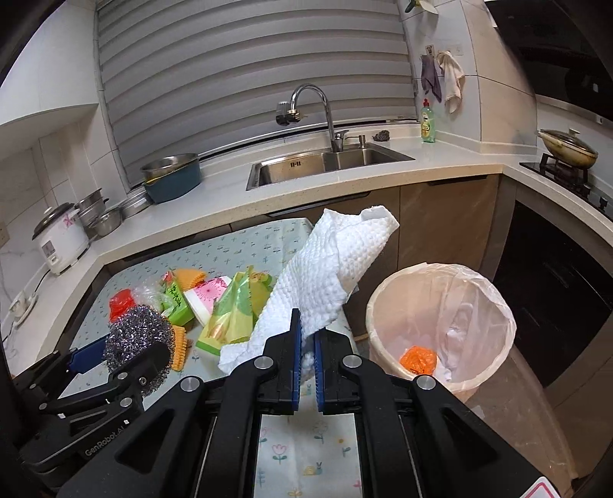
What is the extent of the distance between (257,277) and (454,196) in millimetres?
741

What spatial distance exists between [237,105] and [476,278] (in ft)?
3.790

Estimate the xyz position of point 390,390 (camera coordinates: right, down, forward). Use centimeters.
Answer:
(2.5, 4.0, 6.0)

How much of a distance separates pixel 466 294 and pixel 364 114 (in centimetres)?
106.6

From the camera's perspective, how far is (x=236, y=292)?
0.937 feet

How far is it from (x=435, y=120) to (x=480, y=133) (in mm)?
320

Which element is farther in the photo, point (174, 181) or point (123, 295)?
point (174, 181)

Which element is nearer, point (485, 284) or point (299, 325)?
point (299, 325)

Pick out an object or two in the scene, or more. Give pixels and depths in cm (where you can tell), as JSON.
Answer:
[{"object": "lined bin", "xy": [440, 302], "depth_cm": 42.7}, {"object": "paper towel", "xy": [330, 264]}]

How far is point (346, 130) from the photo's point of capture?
0.997m

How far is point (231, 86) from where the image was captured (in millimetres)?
867

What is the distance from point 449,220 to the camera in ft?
2.484

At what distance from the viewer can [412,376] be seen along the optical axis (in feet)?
0.805

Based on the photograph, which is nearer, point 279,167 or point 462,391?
point 462,391

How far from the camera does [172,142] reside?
0.961 m

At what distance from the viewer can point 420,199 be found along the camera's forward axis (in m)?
0.687

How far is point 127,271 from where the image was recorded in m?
0.594

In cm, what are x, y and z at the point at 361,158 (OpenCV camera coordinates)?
(24.5, -45.5, 100.3)
